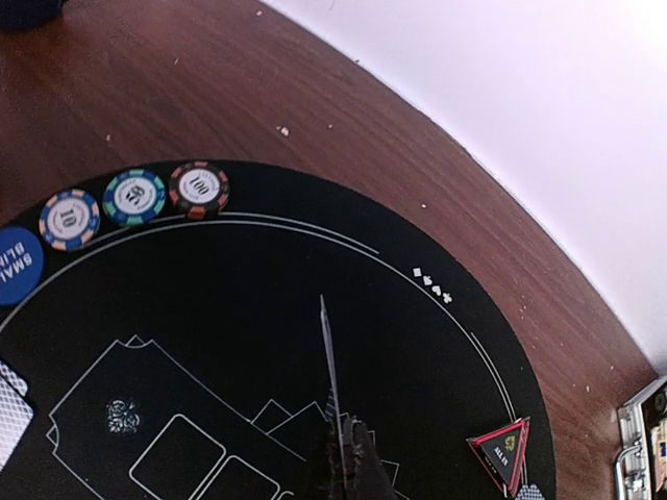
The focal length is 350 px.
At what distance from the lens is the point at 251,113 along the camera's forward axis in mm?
278

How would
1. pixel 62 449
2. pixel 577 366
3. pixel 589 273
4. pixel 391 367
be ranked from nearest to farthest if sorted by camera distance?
1. pixel 62 449
2. pixel 391 367
3. pixel 577 366
4. pixel 589 273

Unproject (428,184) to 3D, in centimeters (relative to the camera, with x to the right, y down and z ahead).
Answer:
(8.7, -6.0, 33.0)

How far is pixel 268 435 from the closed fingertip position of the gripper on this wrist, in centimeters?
10.0

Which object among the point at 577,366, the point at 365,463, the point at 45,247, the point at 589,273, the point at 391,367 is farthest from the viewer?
the point at 589,273

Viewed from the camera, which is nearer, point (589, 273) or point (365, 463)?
point (365, 463)

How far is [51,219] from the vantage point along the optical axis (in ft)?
0.529

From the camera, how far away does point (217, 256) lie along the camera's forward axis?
0.207 meters

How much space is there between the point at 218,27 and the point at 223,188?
0.231 meters

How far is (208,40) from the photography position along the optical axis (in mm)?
303

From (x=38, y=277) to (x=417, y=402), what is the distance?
0.247m

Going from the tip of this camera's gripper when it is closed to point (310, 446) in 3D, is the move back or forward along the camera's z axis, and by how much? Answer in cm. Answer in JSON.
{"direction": "forward", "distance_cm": 8.5}

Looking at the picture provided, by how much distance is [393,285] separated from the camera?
25.2 cm

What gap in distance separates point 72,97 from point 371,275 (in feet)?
0.910

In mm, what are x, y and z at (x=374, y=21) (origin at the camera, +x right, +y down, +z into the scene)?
(44, -273, 368)

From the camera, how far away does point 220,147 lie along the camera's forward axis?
24.8 cm

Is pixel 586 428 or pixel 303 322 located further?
pixel 586 428

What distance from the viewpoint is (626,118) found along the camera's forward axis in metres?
0.280

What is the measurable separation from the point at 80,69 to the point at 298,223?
24.1cm

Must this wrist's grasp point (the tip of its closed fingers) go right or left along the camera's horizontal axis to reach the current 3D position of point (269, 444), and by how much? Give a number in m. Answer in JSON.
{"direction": "left", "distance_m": 0.039}

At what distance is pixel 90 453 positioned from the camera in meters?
0.126

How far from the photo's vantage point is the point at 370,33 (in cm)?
38.1

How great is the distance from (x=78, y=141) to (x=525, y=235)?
44.3cm

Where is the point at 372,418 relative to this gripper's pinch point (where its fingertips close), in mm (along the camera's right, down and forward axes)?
(19, 51, 108)

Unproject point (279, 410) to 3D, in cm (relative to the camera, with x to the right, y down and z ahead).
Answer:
(-3.3, 9.1, 18.0)

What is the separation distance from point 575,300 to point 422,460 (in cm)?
29.9

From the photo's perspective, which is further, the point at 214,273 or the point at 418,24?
the point at 418,24
